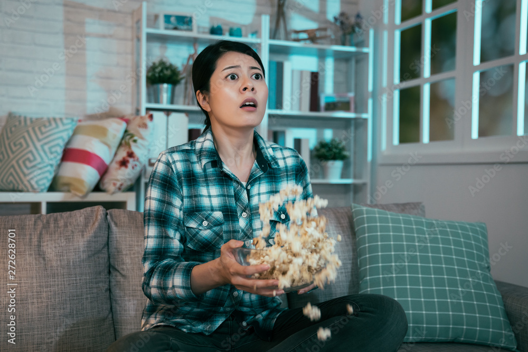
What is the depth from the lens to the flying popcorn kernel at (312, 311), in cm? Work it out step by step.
Opposite edges: (305, 306), (319, 318)
Real span across the line of sight ≈ 4.2 cm
Apparent span = √((319 − 305)² + (318 − 306)²) = 18 px
Focal length ≈ 440 px
Depth = focal length × real span / apparent span = 440 × 4.2 / 18 = 102.7 cm
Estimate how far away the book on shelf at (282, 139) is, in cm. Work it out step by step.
Opposite edges: (267, 138), (294, 138)
Real span across the line of sight ≈ 19.1 cm
Apparent span = 294 − 267 = 27 px
Depth = focal length × real span / apparent span = 440 × 19.1 / 27 = 311.3 cm
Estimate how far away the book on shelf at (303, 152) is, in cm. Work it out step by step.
Opposite edges: (308, 139), (308, 169)
Real span across the line of sight ≈ 22.3 cm
Apparent span = 169 − 139 = 30 px
Depth = focal length × real span / apparent span = 440 × 22.3 / 30 = 327.1 cm
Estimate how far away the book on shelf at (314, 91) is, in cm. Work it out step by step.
Opposite edges: (314, 71), (314, 111)
Real span across the line of sight ≈ 29.0 cm
Apparent span = 111 − 71 = 40 px
Depth = focal length × real span / apparent span = 440 × 29.0 / 40 = 319.0 cm
